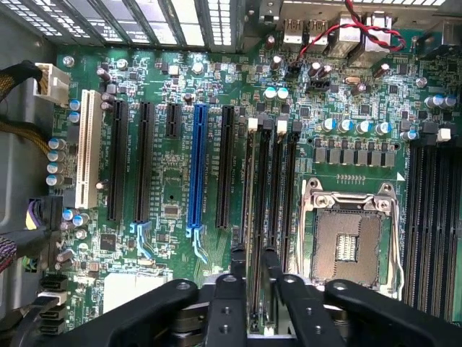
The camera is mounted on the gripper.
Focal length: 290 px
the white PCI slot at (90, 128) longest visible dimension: 8.5 cm.
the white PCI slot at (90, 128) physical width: 1.5 cm.
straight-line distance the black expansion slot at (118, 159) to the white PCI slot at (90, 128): 2.9 cm.
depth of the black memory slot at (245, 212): 21.4 cm.
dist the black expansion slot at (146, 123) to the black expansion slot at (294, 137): 10.7 cm.
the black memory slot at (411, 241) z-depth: 21.2 cm.
